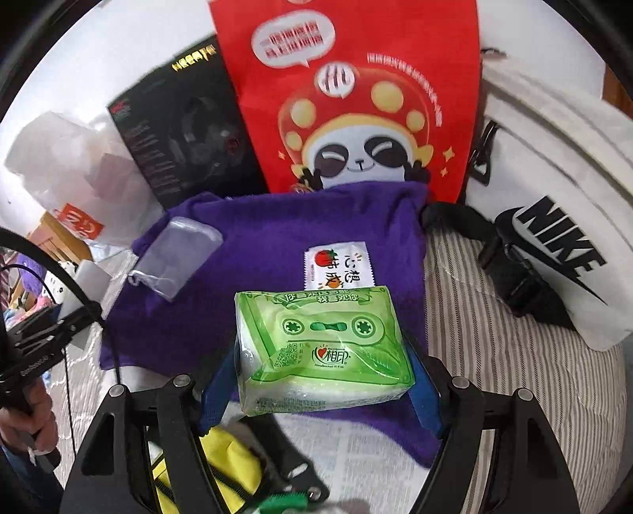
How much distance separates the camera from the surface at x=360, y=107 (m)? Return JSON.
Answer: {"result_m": 0.179}
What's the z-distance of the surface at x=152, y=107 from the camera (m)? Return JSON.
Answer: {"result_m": 0.191}
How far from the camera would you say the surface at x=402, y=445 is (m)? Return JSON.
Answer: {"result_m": 0.124}
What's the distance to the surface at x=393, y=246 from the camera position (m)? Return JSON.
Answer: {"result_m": 0.219}
